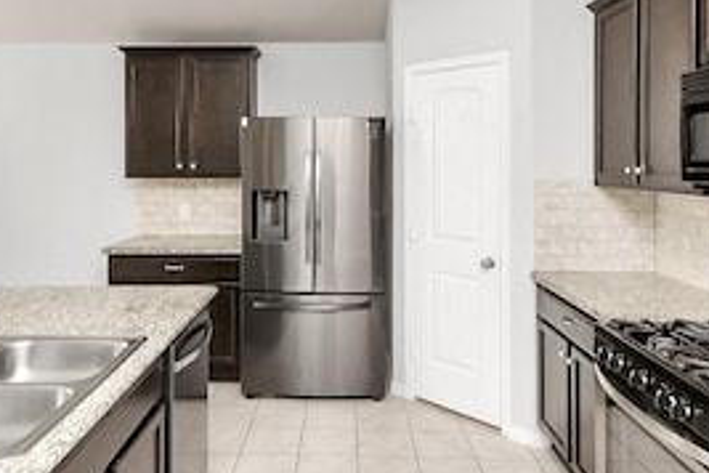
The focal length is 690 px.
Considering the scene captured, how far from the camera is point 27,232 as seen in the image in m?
5.34

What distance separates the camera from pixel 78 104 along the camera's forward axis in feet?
17.2

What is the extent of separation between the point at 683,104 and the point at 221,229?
367cm

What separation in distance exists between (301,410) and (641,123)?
2.53 meters

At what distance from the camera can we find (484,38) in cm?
375

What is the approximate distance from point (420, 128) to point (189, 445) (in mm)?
2282

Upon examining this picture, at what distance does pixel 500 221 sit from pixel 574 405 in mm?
1030

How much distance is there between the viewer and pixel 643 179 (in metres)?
2.97

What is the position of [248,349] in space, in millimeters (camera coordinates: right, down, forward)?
(-687, 686, 4454)

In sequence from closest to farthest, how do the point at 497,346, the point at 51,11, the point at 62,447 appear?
the point at 62,447 < the point at 497,346 < the point at 51,11

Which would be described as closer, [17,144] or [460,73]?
[460,73]

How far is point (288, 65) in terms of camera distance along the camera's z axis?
17.4 ft

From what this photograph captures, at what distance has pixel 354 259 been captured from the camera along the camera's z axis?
4.32m

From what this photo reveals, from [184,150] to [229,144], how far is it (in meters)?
0.34

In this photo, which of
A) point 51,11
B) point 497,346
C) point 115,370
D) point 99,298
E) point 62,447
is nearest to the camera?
point 62,447

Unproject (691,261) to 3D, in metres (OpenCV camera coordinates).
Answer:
(1.54, 0.09, 3.29)

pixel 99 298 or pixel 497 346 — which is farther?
pixel 497 346

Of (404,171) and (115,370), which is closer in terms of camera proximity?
(115,370)

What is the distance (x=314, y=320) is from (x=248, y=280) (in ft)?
1.61

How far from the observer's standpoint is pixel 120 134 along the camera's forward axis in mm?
5290

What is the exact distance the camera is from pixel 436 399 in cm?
424

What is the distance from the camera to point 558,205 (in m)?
3.65

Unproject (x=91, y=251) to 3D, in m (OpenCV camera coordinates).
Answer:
(-2.08, 0.09, 5.38)
